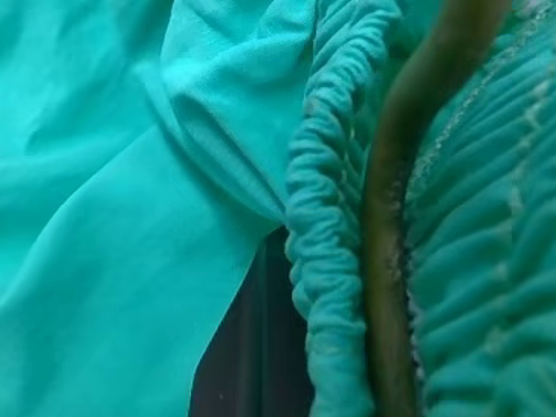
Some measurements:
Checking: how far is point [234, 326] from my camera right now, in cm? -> Around 6.4 centimeters.
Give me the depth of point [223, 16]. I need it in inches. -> The depth is 3.7 inches.
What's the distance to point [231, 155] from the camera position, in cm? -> About 9.1 centimeters.
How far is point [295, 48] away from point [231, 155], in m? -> 0.018 meters
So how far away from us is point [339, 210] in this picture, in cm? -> Maybe 6.3 centimeters.
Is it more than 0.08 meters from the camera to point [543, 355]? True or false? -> false
